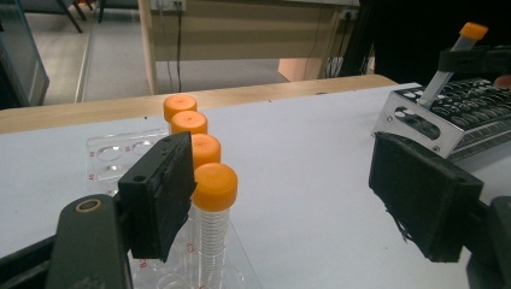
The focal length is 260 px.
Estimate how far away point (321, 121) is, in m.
0.416
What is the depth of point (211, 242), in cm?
13.4
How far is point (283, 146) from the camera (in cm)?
35.0
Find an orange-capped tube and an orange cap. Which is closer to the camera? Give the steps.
Orange-capped tube: pixel (188, 121), depth: about 14.9 cm
Orange cap: pixel (213, 196), depth: about 11.1 cm
Comparison: 11.1 < 14.9
Closer: orange cap
